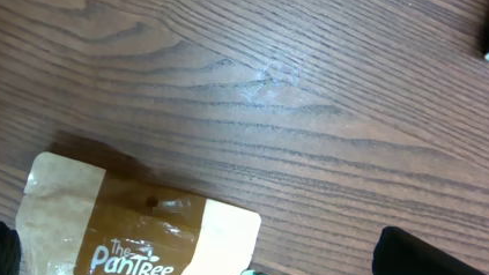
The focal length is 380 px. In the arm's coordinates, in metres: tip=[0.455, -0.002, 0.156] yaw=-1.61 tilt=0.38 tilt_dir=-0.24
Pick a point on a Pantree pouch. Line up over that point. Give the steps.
Pantree pouch: pixel (138, 247)
Where the gripper would land: (172, 141)
Error right in the picture: about -0.022 m
Error up in the picture: about -0.061 m
Picture right, in the arm's axes = (cos(yaw), sin(yaw)) = (cos(-1.61), sin(-1.61)) = (-0.039, -0.999)
Picture up, in the arm's axes = (-sin(yaw), cos(yaw)) = (0.999, -0.039)
Move = error right * picture right + error up * picture up = -0.022 * (-0.039, -0.999) + (-0.061) * (0.999, -0.039) = (-0.060, 0.024) m
Goal = tip + move = (0.455, -0.002) + (-0.060, 0.024) = (0.395, 0.022) m
Length of the move = sqrt((-0.060)^2 + 0.024^2) = 0.065 m
Lined up before the move (within 0.02 m)? 0.065 >= 0.02, so no
